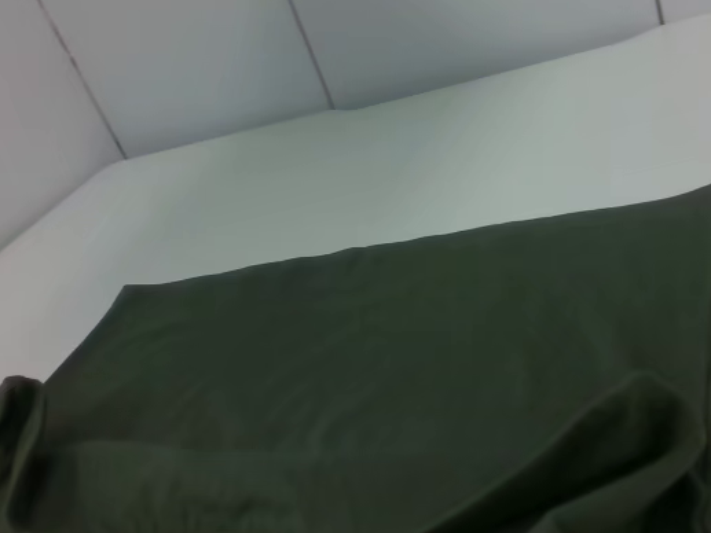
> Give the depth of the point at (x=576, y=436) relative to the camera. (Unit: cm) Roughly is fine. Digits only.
36
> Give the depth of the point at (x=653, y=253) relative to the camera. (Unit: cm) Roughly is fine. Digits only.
51
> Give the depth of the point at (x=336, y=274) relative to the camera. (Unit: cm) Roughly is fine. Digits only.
66
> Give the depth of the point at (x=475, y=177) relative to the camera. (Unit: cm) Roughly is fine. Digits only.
71
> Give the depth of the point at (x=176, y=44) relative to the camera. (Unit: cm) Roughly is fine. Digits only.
108
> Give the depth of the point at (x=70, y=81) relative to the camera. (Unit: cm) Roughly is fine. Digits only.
118
